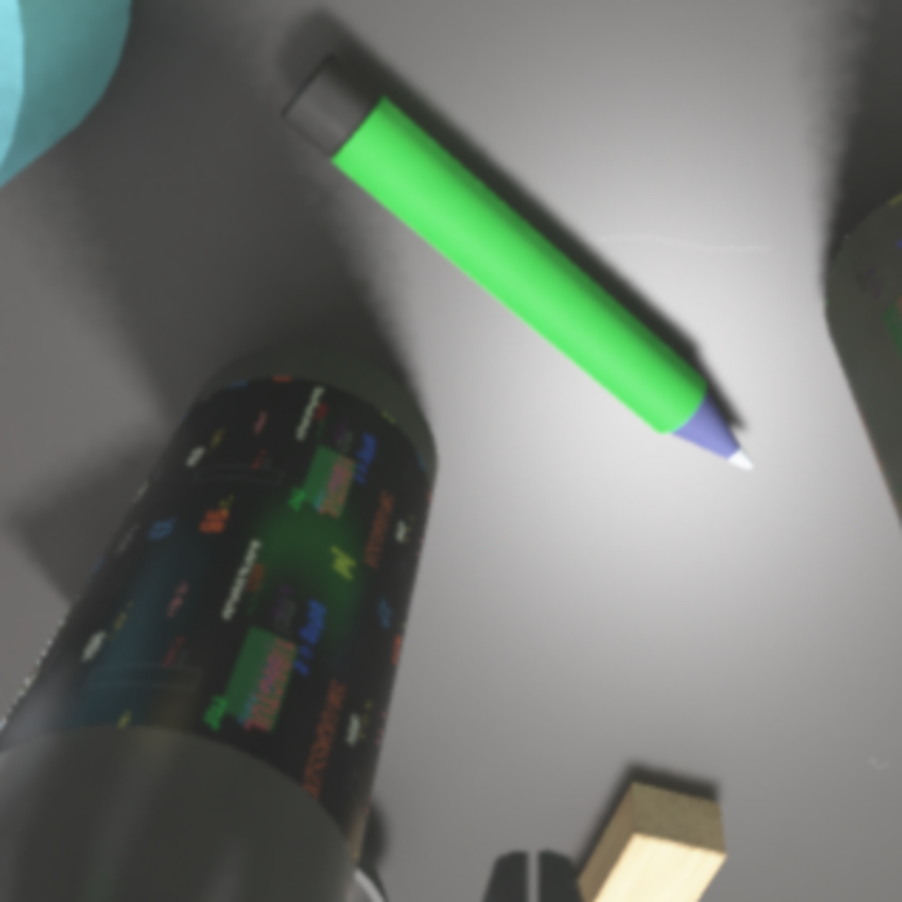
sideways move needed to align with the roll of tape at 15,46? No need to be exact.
8 centimetres to the left
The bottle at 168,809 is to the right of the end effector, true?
no
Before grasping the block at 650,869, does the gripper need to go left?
no
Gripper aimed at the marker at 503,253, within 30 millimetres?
yes
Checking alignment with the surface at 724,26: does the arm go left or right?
right
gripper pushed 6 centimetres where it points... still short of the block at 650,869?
yes
